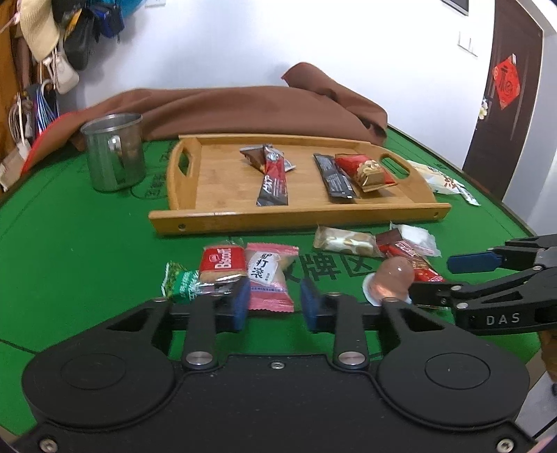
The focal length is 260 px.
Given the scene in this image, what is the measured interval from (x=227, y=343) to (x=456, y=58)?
4.946 ft

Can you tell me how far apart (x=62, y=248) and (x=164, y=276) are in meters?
0.131

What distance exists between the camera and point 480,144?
1154mm

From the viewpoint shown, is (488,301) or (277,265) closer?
(488,301)

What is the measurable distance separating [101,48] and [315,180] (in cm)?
106.8

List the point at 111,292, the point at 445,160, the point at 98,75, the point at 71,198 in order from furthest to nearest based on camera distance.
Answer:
the point at 98,75 → the point at 445,160 → the point at 71,198 → the point at 111,292

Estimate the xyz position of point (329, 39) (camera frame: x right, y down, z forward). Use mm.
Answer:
(213, -725, 849)

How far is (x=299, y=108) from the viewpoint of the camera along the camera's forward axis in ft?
1.867

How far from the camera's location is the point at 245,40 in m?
0.818

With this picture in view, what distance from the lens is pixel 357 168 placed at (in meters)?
0.342

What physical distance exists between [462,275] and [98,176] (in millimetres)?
462

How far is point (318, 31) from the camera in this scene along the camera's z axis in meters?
0.825

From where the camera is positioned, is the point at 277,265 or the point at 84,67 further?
the point at 84,67

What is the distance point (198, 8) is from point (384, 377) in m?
1.111

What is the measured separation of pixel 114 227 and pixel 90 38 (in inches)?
28.38

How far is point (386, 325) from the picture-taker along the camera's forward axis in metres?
0.082

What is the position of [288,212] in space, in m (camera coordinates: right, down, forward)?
(0.011, -0.006, 0.253)

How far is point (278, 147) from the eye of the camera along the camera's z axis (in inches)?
17.88

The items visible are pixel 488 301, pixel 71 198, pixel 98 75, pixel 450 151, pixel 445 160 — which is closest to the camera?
pixel 488 301

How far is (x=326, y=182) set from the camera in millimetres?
339

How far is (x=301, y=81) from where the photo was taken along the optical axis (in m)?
0.722

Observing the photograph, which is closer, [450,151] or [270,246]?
[270,246]

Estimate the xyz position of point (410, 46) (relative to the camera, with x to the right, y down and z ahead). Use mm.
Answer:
(611, -789, 871)
